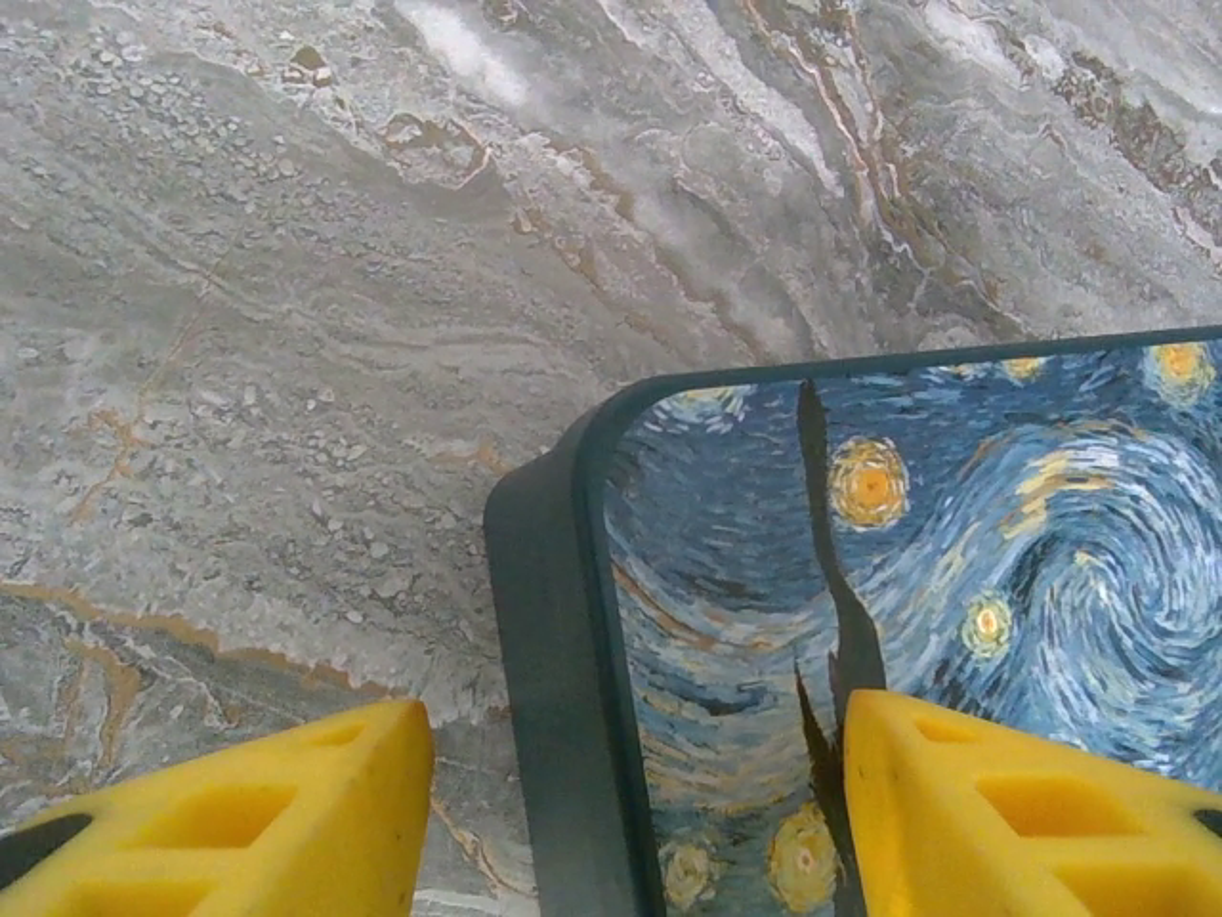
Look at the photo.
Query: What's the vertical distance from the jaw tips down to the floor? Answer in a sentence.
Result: The tips are 6.6 cm up.
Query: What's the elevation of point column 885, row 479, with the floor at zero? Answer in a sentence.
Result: Its height is 7.5 cm.
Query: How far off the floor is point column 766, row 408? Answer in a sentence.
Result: It's 7.5 cm up.
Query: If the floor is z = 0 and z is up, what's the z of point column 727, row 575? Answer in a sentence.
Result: Its height is 7.4 cm.
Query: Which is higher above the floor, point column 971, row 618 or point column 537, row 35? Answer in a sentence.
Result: It's point column 971, row 618.
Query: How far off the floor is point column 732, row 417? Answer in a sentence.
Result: It's 7.5 cm up.
